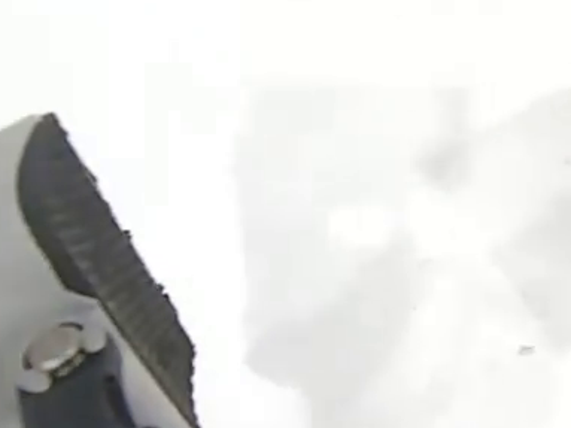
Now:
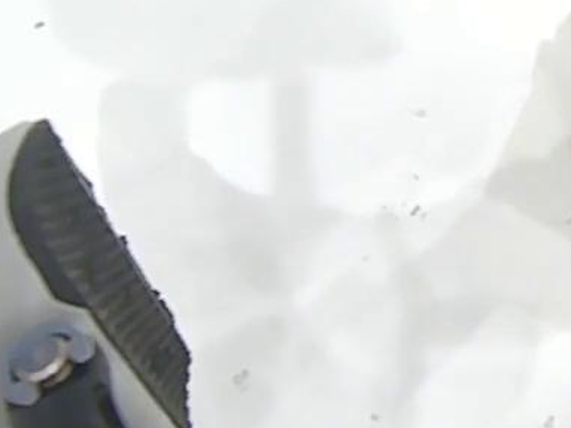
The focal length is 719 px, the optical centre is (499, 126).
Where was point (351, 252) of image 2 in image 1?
[522, 184]
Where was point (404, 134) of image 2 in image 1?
[564, 110]
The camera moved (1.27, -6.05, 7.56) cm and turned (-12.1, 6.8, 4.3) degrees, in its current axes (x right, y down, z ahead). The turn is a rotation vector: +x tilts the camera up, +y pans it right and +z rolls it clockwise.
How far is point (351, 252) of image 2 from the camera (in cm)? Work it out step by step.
In image 1: (522, 184)
Lens distortion: small
With the camera's turn undone = (522, 184) rotated by (12.1, -6.8, -4.3) degrees = (435, 33)
Parallax in y = 33 - 252 = -219 px
Pixels from centre = 33 - 126 = -93 px
Depth = (focal length × move down - pixels from centre × move ahead) / parallax = (719 × (-6.05) - (-93) × 7.56) / (-219) = (-4349.95 - (-703.08)) / (-219) = -3646.87 / (-219) = 16.7 cm
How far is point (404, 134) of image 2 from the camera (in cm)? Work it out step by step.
In image 1: (564, 110)
Lens distortion: small
With the camera's turn undone = (564, 110) rotated by (12.1, -6.8, -4.3) degrees = (472, -46)
Parallax in y = -46 - 134 = -180 px
Pixels from centre = -46 - 126 = -172 px
Depth = (focal length × move down - pixels from centre × move ahead) / parallax = (719 × (-6.05) - (-172) × 7.56) / (-180) = (-4349.95 - (-1300.32)) / (-180) = -3049.63 / (-180) = 16.9 cm
